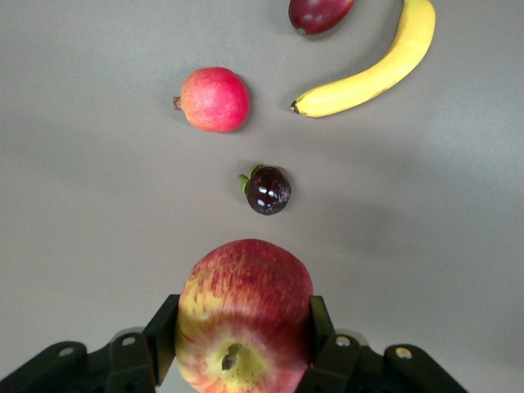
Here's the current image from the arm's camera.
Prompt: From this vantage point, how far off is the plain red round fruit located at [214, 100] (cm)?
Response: 34.6 cm

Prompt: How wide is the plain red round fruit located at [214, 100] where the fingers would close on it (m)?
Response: 0.080 m

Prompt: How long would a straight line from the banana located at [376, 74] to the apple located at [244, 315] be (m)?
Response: 0.325 m

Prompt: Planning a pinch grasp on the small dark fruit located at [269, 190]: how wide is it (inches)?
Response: 2.2 in

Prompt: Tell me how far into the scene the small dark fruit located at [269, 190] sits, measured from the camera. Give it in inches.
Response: 15.3 in

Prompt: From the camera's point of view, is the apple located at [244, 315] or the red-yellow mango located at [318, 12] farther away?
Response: the red-yellow mango

